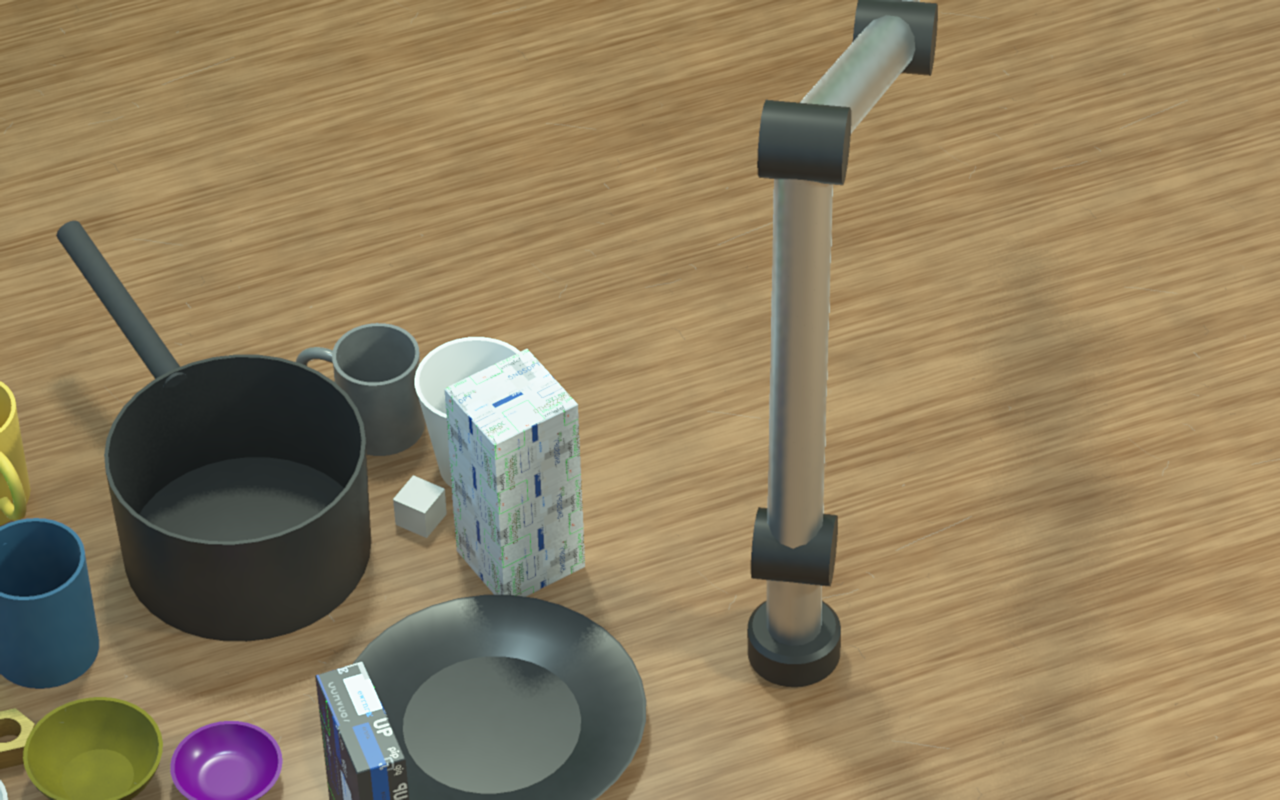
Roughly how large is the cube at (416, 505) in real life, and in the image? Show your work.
Real span: about 4.1 cm
Edges: (396, 496), (443, 517)
Span in pixels = sqrt((443 - 396)^2 + (517 - 496)^2) = 51 px
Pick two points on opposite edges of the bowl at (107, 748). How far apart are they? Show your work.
Real span: about 10.2 cm
Edges: (24, 748), (162, 748)
Span in pixels = 162 - 24 = 138 px
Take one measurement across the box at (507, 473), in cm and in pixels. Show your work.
Real span: about 10.3 cm
Edges: (451, 478), (580, 468)
Span in pixels = sqrt((580 - 451)^2 + (478 - 468)^2) = 129 px
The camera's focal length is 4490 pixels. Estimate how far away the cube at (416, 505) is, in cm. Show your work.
Depth = focal length * real span / span in pixels = 4490 * 4.1 / 51 = 361.0 cm
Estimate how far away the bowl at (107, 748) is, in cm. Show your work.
Depth = focal length * real span / span in pixels = 4490 * 10.2 / 138 = 331.9 cm
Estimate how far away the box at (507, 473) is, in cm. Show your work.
Depth = focal length * real span / span in pixels = 4490 * 10.3 / 129 = 358.5 cm
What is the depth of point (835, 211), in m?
3.766
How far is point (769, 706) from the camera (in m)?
3.393
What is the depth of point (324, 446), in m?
3.540
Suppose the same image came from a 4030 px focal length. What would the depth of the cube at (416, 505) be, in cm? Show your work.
Depth = focal length * real span / span in pixels = 4030 * 4.1 / 51 = 324.0 cm
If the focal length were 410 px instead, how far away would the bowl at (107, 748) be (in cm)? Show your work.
Depth = focal length * real span / span in pixels = 410 * 10.2 / 138 = 30.3 cm
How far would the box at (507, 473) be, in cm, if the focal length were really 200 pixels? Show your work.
Depth = focal length * real span / span in pixels = 200 * 10.3 / 129 = 16.0 cm
